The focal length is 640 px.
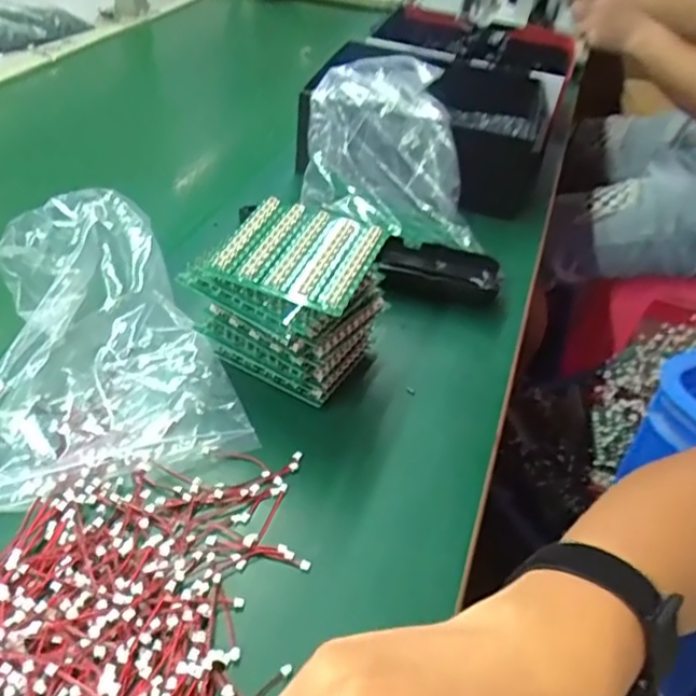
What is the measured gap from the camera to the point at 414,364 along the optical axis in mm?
472

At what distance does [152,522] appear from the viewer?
35.1 cm

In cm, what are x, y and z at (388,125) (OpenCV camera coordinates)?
(3.8, -21.1, 60.4)

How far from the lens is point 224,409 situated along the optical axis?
41.7 centimetres

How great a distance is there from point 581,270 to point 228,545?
2.996ft

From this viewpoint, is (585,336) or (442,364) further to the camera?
(585,336)

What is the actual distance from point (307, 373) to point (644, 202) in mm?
871

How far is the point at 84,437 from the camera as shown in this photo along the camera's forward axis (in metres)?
0.387

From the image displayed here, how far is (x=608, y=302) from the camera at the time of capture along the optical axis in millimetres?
1193

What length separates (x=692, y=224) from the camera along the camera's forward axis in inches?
40.99

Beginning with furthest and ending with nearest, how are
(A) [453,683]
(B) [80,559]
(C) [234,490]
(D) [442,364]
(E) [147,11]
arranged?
1. (E) [147,11]
2. (D) [442,364]
3. (C) [234,490]
4. (B) [80,559]
5. (A) [453,683]

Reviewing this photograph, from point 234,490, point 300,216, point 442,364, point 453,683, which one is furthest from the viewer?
point 442,364

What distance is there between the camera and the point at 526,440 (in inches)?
35.08

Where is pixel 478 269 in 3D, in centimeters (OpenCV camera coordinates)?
(11.2, -6.7, 54.8)

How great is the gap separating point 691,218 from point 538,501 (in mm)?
552

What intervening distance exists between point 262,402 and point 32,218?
0.206 metres

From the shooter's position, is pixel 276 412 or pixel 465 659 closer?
pixel 465 659

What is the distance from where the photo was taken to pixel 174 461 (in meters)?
0.392

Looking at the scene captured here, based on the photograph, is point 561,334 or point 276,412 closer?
point 276,412

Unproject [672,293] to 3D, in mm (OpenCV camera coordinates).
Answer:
(601, -101, 1180)

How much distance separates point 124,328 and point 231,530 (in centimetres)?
16.3

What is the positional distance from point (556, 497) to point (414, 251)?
456 mm

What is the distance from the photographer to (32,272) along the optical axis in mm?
431
